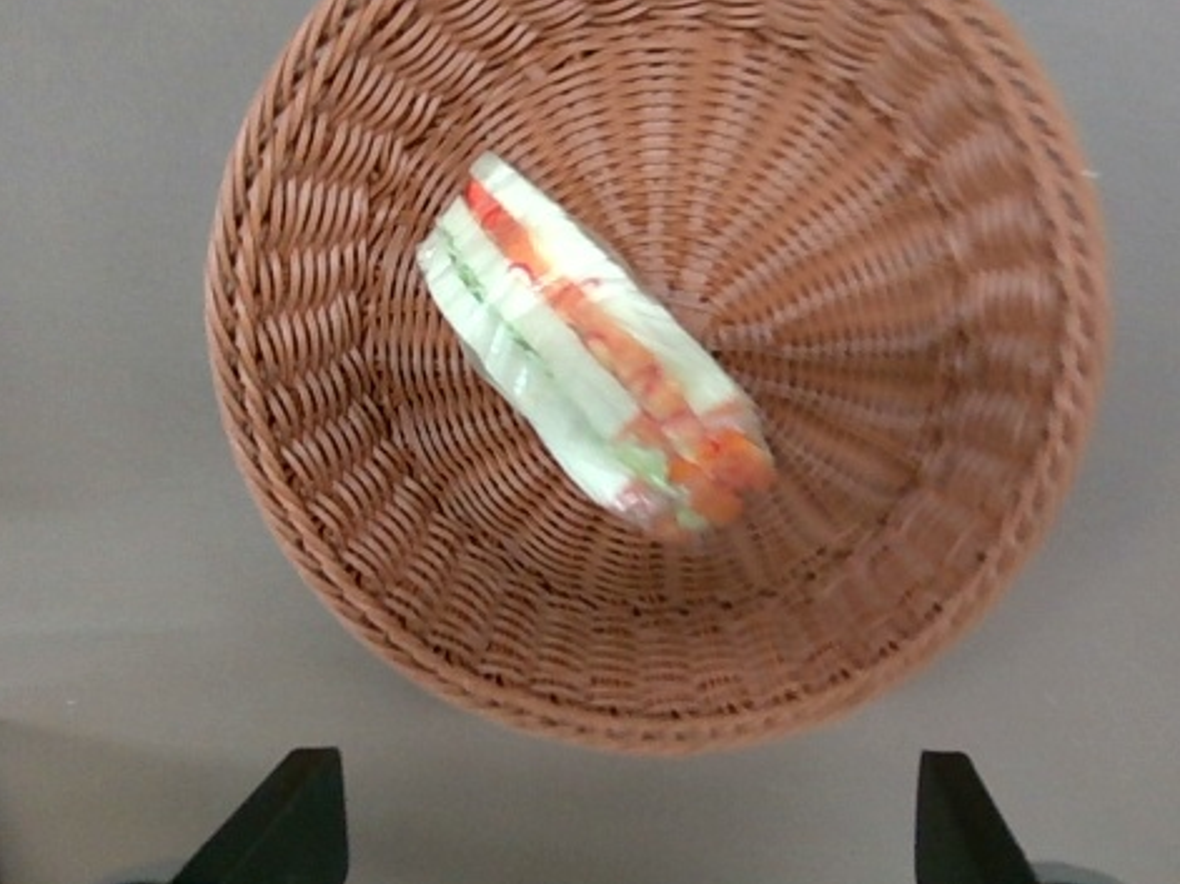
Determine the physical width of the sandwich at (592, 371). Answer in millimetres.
48 mm.
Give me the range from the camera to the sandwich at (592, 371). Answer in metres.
0.262 m.
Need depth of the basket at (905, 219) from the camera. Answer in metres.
0.349 m.
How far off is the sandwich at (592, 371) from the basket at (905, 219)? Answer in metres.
0.148 m.
